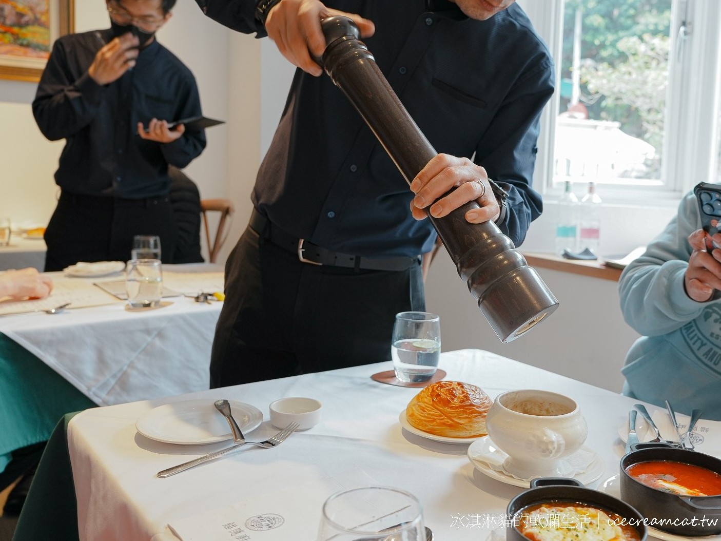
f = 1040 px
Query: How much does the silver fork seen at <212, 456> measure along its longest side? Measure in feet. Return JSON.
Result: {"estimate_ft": 0.6}
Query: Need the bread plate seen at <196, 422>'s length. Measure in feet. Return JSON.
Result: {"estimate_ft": 0.6}
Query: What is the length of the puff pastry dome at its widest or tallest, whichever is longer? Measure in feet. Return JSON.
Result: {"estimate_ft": 0.4}
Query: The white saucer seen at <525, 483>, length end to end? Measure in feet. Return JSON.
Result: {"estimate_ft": 0.5}
